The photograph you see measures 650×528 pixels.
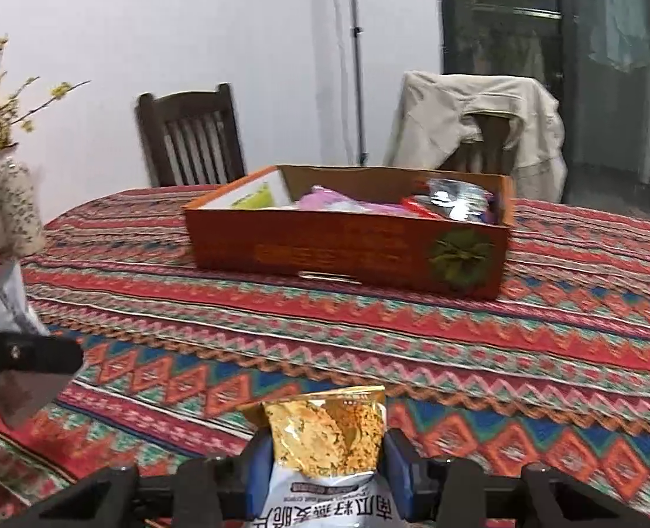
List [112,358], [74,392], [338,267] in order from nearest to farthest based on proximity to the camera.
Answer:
[74,392] < [112,358] < [338,267]

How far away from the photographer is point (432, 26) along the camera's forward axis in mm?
1722

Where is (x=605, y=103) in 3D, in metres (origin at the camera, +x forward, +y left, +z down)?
(1.701, -1.336, -0.847)

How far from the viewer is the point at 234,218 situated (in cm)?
42.1

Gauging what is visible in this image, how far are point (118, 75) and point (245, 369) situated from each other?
931 mm

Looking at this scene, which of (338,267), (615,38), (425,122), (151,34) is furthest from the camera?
(615,38)

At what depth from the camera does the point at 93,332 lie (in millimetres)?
356

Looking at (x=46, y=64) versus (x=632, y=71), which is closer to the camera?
(x=46, y=64)

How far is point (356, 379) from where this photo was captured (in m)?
0.274

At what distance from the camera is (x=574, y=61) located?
63.50 inches

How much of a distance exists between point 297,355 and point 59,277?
382 mm

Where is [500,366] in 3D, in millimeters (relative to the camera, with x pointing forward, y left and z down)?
(276, -121, 67)

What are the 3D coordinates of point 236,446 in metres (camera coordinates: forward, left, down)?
(0.225, 0.050, 0.101)

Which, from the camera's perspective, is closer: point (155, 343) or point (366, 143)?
point (155, 343)

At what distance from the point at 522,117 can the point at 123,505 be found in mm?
1333

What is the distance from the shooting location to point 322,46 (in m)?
1.903

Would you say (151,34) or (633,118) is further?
(633,118)

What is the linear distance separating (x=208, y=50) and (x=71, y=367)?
1.296 meters

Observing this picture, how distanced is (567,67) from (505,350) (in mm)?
1927

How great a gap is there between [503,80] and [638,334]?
110.5cm

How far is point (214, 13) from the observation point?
1.205m

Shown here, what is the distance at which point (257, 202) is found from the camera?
1.820ft

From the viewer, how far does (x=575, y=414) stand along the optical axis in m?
0.224
